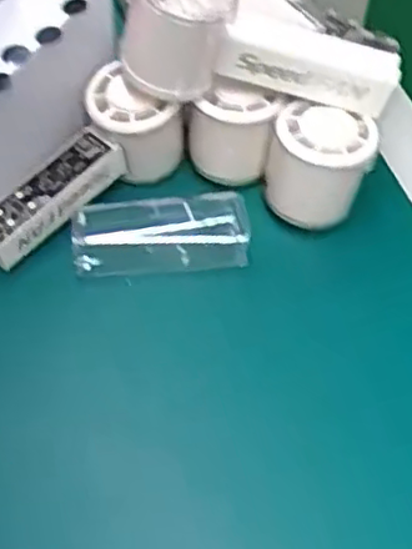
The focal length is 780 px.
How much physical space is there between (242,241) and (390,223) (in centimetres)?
8.8

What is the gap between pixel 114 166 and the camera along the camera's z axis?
47.7 centimetres

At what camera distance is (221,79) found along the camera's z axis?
1.515 ft

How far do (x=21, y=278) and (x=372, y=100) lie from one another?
0.233 meters

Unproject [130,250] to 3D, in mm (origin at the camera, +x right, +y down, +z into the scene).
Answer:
(-45, -15, 459)

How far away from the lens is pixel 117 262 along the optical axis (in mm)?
464

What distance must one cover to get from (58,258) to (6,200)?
0.152 ft

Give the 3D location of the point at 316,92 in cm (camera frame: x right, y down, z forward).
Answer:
(6.3, -10.5, 45.7)

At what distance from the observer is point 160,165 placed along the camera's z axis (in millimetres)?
492

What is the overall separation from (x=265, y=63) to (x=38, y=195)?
0.152 meters

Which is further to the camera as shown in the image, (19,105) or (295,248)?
(295,248)

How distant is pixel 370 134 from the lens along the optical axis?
0.458 meters

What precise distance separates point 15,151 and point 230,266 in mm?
142

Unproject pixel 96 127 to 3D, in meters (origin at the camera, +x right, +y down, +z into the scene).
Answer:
(-0.067, -0.089, 0.471)

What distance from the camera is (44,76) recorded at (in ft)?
1.430

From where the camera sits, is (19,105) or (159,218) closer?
(19,105)

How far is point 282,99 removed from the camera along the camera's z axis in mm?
466

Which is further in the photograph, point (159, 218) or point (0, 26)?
point (159, 218)

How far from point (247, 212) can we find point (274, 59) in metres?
0.095

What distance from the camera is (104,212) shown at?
0.472 metres

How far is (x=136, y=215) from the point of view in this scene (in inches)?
18.74
